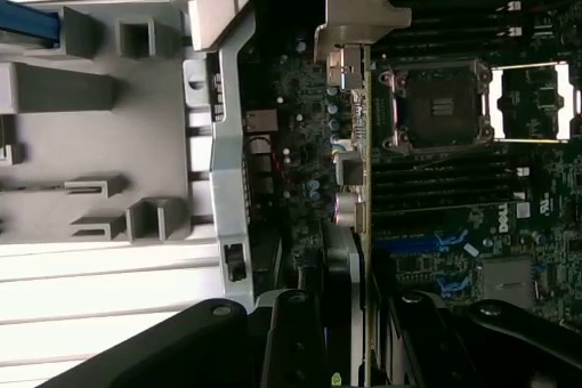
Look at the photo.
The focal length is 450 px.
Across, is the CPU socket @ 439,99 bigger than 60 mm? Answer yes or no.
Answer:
yes
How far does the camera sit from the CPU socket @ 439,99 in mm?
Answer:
378 mm from the camera.
